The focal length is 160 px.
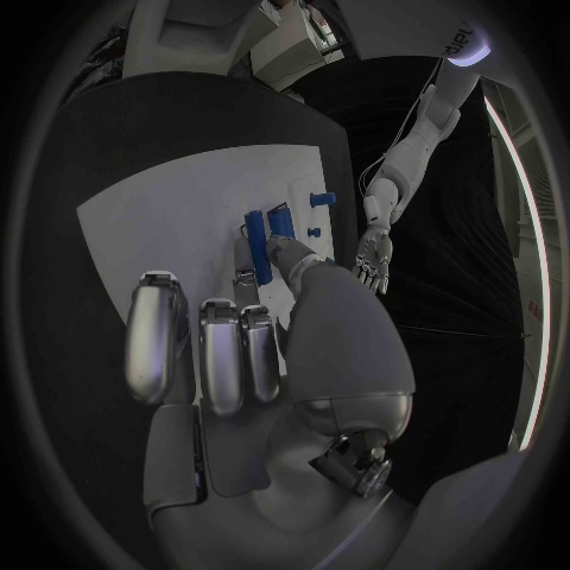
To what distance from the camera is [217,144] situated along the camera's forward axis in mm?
128

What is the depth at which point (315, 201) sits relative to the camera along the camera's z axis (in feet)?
0.844

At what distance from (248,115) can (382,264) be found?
336 mm

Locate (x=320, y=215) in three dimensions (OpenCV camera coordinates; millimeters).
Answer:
(78, -111, 305)

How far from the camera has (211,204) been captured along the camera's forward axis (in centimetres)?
13.1

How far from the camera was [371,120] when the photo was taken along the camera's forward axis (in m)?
0.848

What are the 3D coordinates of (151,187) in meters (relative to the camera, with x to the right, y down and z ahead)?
(-0.097, -0.059, 0.088)

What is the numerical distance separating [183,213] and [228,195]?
49mm

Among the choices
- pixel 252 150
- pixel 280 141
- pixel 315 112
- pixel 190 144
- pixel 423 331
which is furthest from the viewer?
pixel 423 331

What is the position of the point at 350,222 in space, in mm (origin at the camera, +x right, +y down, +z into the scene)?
(259, -183, 544)

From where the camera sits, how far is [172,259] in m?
0.108

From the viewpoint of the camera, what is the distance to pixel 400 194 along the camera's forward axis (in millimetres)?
335

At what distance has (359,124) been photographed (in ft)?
2.963

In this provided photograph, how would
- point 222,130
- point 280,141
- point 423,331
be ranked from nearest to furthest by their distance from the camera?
point 222,130
point 280,141
point 423,331

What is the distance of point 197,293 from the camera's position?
0.127 m

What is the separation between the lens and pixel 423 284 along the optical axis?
25.96 inches

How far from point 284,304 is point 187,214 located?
15.8 centimetres

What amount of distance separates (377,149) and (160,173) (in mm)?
1349

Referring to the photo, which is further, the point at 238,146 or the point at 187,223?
the point at 238,146

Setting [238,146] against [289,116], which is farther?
[289,116]

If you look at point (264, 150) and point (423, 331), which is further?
point (423, 331)

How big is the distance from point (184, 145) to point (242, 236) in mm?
88

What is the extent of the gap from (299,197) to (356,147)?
1172 mm
